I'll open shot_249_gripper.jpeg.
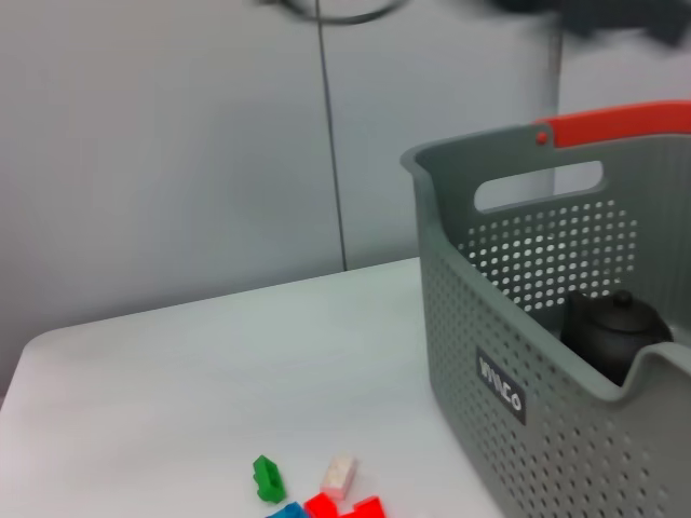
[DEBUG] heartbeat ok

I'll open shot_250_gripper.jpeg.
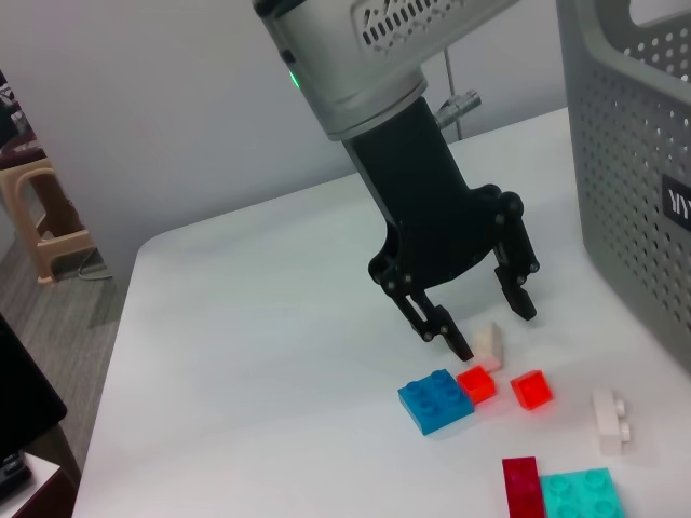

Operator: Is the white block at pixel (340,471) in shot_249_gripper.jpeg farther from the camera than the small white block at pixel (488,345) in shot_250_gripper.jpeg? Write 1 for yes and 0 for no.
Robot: 1
